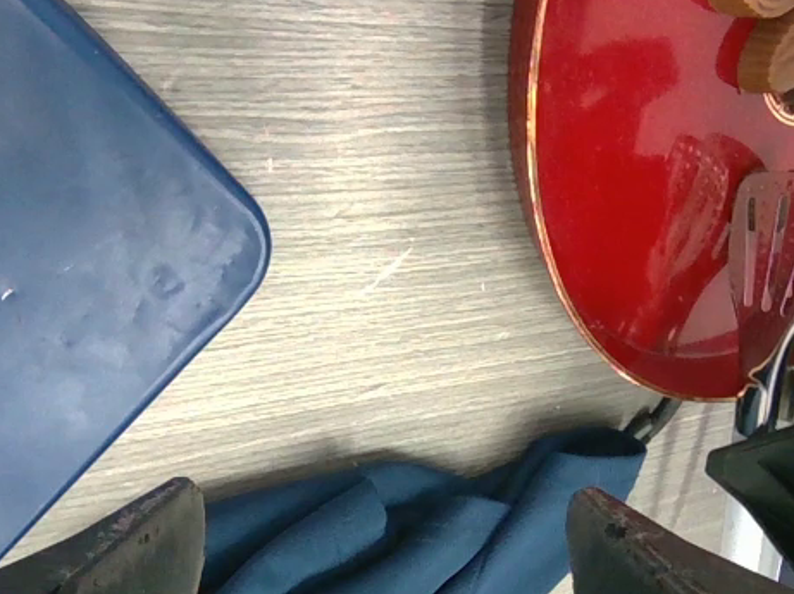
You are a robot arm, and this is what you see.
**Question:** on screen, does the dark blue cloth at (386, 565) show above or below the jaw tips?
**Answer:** In the shot, the dark blue cloth at (386, 565) is below the jaw tips.

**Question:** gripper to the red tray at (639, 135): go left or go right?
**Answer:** The red tray at (639, 135)? right.

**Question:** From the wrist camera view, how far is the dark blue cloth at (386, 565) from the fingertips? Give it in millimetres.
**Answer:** It measures 143 millimetres.

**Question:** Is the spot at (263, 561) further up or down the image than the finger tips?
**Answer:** The spot at (263, 561) is further down in the image.

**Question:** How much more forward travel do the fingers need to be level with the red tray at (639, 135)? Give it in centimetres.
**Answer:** Around 16.9 centimetres to go.

